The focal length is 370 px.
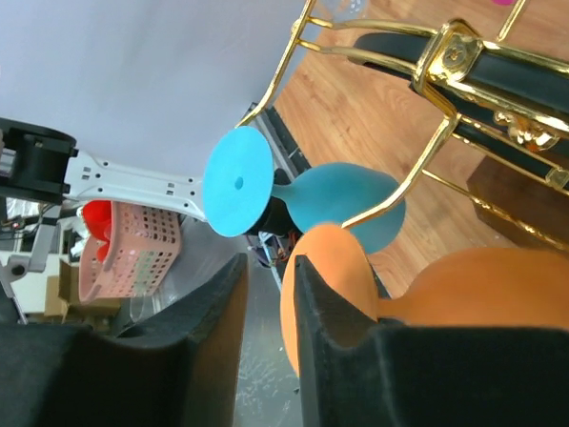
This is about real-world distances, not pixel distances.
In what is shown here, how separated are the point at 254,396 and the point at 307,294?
22.73 inches

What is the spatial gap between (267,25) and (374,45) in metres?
0.602

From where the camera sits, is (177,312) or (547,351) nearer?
(547,351)

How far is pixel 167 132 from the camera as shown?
0.783 metres

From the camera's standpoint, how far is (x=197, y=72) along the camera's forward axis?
713 mm

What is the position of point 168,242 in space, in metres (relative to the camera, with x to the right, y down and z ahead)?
(-0.277, 0.069, 0.885)

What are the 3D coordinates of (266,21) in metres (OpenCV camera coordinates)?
(-0.034, -0.356, 0.686)

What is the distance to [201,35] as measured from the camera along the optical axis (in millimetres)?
667

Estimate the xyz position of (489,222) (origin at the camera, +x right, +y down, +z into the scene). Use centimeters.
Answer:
(21.1, 0.9, 37.8)

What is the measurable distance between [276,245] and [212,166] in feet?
1.264

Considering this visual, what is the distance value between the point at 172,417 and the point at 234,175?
20.2cm

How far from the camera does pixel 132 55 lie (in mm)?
652

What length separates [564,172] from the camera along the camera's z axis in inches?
12.10

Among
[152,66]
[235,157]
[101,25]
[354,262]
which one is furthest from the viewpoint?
[152,66]

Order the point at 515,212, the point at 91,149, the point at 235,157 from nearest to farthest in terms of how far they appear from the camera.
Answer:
the point at 235,157, the point at 515,212, the point at 91,149

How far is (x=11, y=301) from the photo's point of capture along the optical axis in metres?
0.598

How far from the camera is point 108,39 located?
0.622 metres

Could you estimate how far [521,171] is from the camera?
33.2 centimetres

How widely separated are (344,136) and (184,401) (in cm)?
54.2

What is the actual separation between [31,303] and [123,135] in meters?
3.273

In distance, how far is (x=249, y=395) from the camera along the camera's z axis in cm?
61.3

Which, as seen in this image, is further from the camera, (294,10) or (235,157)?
(294,10)

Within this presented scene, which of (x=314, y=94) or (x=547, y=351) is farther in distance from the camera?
(x=314, y=94)
